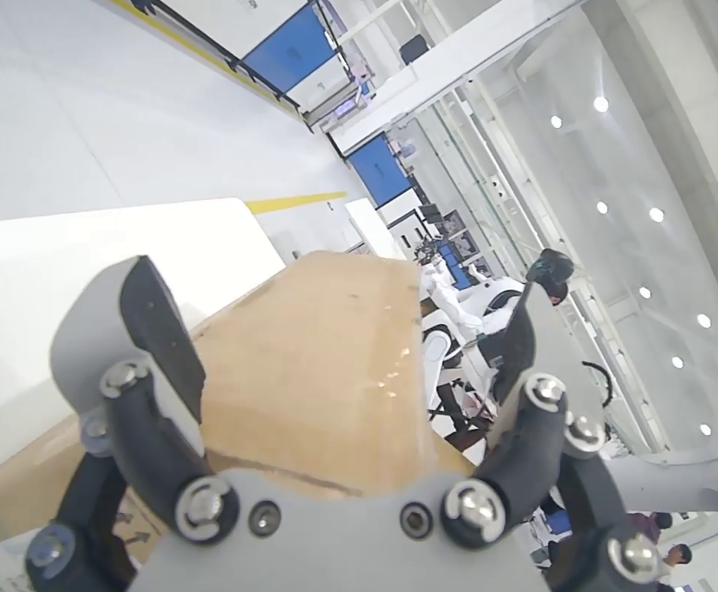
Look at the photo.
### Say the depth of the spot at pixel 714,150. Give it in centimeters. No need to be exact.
381

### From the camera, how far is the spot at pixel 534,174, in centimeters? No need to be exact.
599

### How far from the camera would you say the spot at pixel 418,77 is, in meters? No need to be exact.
4.96

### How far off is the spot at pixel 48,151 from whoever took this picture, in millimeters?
1065

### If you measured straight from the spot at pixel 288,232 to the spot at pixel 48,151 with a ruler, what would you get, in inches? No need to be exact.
70

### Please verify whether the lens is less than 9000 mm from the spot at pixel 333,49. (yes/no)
Yes.

